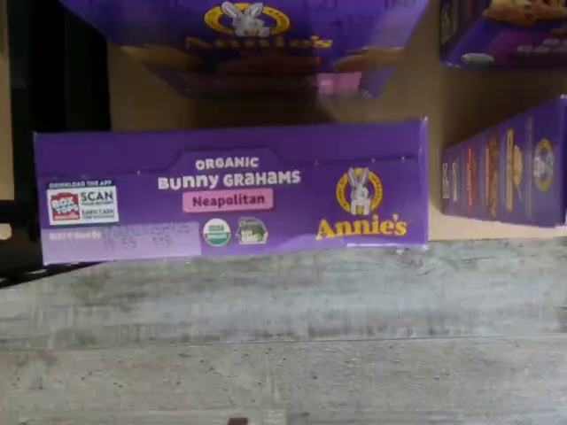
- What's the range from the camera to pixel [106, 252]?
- About 18.9 centimeters
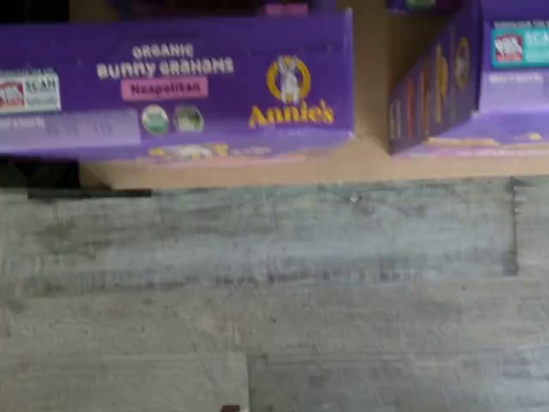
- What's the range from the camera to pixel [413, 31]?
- About 37.9 centimeters
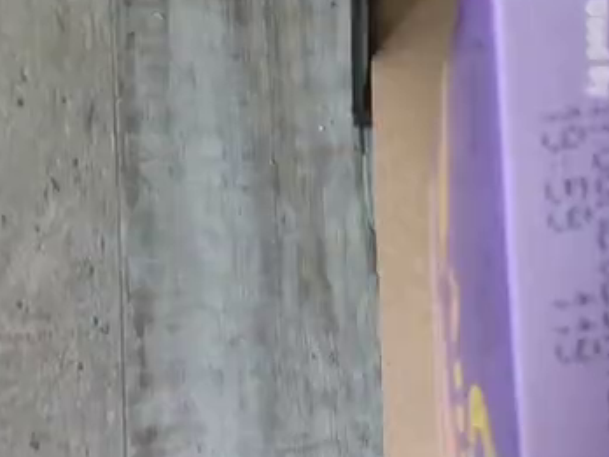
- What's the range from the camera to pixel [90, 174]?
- About 37.8 centimeters
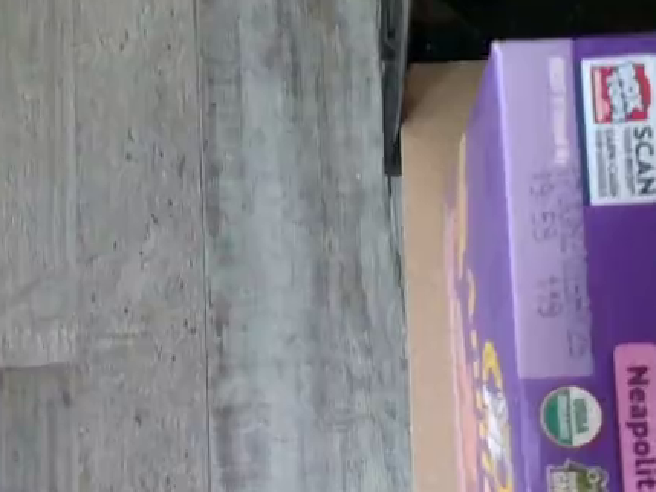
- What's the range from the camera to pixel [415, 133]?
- About 35.6 centimeters
